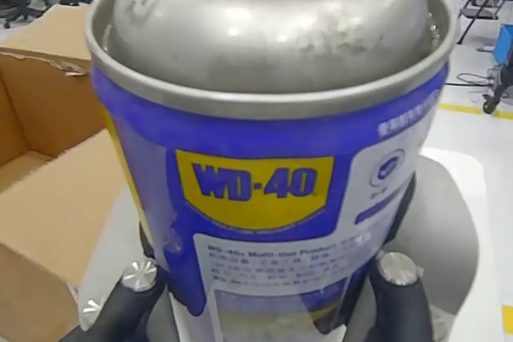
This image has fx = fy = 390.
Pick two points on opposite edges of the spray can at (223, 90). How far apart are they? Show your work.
Physical size ≈ 5.3 cm
Edge pixels: (97, 90), (439, 90)
Size in pixels = 439 - 97 = 342 px
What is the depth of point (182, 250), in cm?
7.6
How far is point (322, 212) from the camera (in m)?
0.06
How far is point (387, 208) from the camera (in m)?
0.07
